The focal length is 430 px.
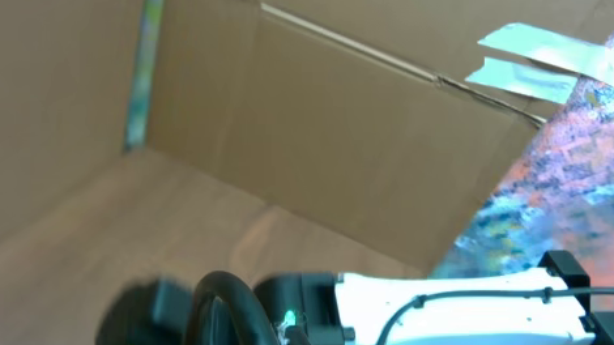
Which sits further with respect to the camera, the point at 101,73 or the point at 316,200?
the point at 316,200

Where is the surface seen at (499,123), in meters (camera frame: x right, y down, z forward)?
(0.381, -0.096, 0.868)

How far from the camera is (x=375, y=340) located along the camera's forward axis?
295 mm

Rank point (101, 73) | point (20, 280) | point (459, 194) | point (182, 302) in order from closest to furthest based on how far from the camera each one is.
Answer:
point (182, 302) < point (20, 280) < point (101, 73) < point (459, 194)

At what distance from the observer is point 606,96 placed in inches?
31.91

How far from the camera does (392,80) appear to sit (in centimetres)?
87.8

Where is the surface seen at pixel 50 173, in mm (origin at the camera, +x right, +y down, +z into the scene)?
(-503, 1, 800)

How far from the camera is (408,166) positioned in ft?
3.145

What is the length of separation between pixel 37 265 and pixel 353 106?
0.684 m

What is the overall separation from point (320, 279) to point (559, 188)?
778 mm

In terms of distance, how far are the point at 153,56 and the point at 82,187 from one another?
13.34 inches

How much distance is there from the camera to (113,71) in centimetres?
87.0

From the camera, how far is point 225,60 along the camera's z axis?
37.12 inches

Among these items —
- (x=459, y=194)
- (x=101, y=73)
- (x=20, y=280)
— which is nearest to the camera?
(x=20, y=280)

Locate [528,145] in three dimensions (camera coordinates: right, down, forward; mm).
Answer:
(442, -53, 876)

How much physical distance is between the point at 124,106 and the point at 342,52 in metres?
0.515

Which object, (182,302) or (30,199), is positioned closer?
(182,302)

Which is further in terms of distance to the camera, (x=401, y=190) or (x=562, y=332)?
(x=401, y=190)

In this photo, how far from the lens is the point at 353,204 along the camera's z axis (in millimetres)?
1039

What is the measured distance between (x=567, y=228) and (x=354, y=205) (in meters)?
0.463

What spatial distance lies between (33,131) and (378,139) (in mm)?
672

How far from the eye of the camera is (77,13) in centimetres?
69.7

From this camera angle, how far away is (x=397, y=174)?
3.193ft
